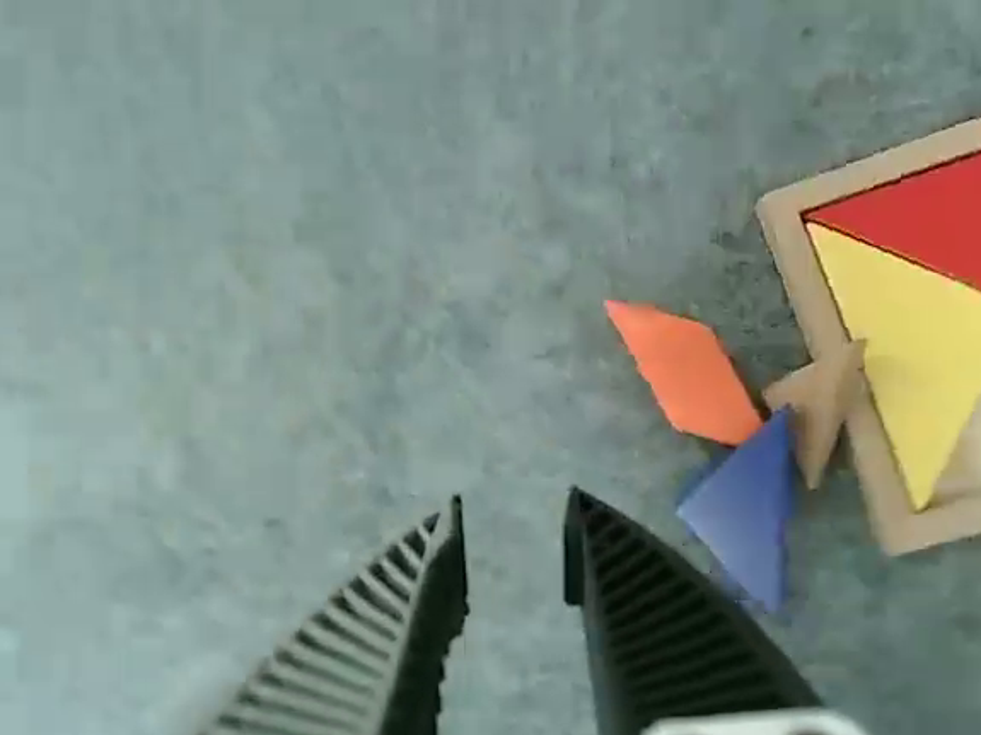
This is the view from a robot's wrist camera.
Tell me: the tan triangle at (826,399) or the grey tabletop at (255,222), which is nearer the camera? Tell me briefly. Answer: Closer: the tan triangle
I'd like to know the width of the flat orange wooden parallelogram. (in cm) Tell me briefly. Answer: About 2.5 cm.
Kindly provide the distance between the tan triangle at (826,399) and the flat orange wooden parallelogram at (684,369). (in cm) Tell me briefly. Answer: Somewhere around 4.3 cm.
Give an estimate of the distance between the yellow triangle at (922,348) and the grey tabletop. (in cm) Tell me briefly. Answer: Close to 23.5 cm.
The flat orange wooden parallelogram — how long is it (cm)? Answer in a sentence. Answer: I'd guess 5.0 cm.
